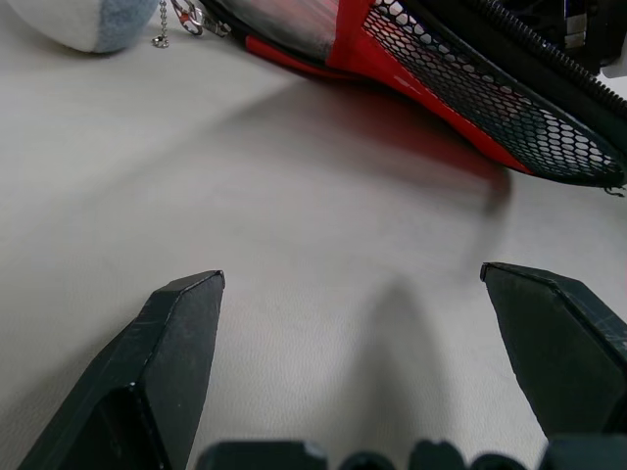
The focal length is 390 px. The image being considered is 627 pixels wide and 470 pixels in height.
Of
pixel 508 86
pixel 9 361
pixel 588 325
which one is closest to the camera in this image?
pixel 588 325

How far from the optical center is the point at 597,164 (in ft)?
0.424

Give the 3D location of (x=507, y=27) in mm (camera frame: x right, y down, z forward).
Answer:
(51, -55, 100)

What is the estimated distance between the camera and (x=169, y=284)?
0.275 ft

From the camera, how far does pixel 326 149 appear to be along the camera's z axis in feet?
0.579

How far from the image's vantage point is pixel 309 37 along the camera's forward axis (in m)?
0.220

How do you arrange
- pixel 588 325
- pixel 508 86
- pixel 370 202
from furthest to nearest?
pixel 370 202, pixel 508 86, pixel 588 325

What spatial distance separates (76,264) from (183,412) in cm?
6.1

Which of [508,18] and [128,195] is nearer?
[508,18]

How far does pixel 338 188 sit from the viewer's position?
0.159 m

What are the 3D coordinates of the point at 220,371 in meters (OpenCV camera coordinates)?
(-0.024, 0.034, 0.098)

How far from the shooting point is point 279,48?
0.722 ft

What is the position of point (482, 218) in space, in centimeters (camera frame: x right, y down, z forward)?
(7.6, -0.8, 17.4)

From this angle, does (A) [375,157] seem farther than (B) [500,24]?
Yes

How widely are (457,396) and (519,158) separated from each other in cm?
11.3

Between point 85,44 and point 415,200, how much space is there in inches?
6.32

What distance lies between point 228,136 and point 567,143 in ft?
0.414

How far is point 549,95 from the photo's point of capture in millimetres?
108

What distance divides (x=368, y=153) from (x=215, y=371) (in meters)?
0.124

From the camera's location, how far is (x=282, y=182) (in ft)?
0.500

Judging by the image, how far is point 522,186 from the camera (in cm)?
20.3

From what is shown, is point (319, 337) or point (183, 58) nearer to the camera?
point (319, 337)

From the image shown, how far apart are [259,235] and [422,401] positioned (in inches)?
2.81
